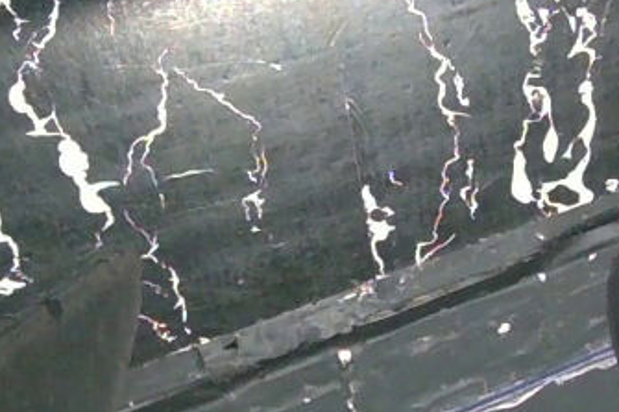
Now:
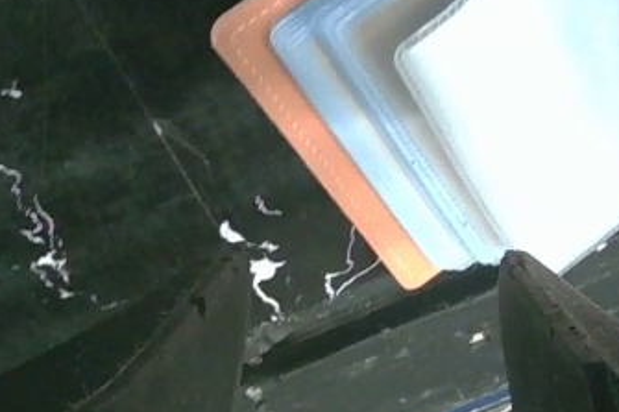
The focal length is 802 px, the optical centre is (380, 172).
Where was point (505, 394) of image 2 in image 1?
[519, 388]
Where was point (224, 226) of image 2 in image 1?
[365, 188]
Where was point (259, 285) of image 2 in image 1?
[375, 244]
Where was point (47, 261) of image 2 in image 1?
[252, 198]
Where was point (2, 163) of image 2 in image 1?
[254, 115]
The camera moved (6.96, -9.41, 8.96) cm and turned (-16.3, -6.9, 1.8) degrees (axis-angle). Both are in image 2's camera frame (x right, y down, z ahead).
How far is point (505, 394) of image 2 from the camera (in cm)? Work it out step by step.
Same point in image 1: (519, 388)
Lens distortion: small
Without the rotation = (519, 388) rotated by (16.3, 6.9, -1.8) degrees = (618, 151)
Disparity in y = 151 - 394 = -243 px
Pixels from centre = 151 - 172 = -21 px
Depth = (focal length × move down - pixels from centre × move ahead) / disparity = (802 × (-9.41) - (-21) × 8.96) / (-243) = (-7546.82 - (-188.16)) / (-243) = -7358.66 / (-243) = 30.3 cm
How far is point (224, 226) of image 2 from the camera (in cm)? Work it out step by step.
Same point in image 1: (365, 188)
Lens distortion: small
Without the rotation = (365, 188) rotated by (16.3, 6.9, -1.8) degrees = (461, -47)
Disparity in y = -47 - 226 = -273 px
Pixels from centre = -47 - 172 = -219 px
Depth = (focal length × move down - pixels from centre × move ahead) / disparity = (802 × (-9.41) - (-219) × 8.96) / (-273) = (-7546.82 - (-1962.24)) / (-273) = -5584.58 / (-273) = 20.5 cm
